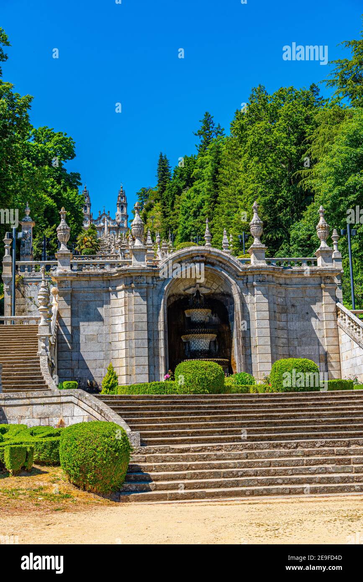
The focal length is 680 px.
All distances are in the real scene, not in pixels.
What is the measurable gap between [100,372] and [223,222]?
31.2m

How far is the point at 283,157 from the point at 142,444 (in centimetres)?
3946

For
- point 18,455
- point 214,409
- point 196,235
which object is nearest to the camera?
point 18,455

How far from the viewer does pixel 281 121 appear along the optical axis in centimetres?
5381

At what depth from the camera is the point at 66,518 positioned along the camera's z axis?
43.1 ft

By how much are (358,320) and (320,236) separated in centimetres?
502

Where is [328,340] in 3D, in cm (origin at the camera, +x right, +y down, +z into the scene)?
(690, 232, 3192)

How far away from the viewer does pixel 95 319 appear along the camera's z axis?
31031 millimetres

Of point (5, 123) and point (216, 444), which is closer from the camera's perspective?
point (216, 444)

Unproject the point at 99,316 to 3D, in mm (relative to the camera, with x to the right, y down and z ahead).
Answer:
(-3720, 1173, 31062)

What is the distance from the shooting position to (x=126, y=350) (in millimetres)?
30281

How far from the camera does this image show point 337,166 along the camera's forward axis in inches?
1607

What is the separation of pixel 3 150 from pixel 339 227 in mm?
20662

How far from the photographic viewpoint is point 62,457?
619 inches

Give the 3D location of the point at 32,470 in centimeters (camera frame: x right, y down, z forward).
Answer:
(-354, 425, 1614)

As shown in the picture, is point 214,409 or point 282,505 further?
point 214,409

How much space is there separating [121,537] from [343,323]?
865 inches

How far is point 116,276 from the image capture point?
101 ft

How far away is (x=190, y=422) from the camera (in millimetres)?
19484

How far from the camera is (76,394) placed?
64.5ft

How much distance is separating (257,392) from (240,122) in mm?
40301

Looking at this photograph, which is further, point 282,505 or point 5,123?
point 5,123

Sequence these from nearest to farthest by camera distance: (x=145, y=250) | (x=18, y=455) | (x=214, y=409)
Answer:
(x=18, y=455)
(x=214, y=409)
(x=145, y=250)
